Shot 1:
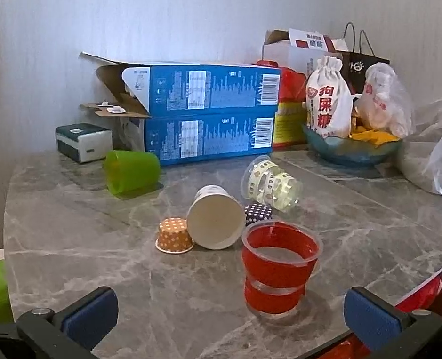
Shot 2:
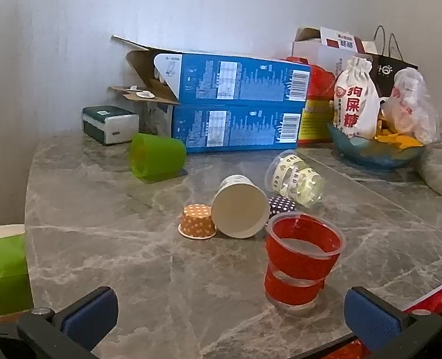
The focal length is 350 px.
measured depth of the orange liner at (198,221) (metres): 0.427
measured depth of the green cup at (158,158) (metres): 0.585
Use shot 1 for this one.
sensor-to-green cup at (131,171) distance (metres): 0.573
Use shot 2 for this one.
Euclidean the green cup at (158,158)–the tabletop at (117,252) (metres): 0.230
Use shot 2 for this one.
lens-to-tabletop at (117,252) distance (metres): 0.388
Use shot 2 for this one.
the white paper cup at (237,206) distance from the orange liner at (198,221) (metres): 0.052
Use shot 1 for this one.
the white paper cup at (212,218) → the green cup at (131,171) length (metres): 0.211
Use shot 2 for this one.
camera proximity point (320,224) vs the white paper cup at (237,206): point (320,224)
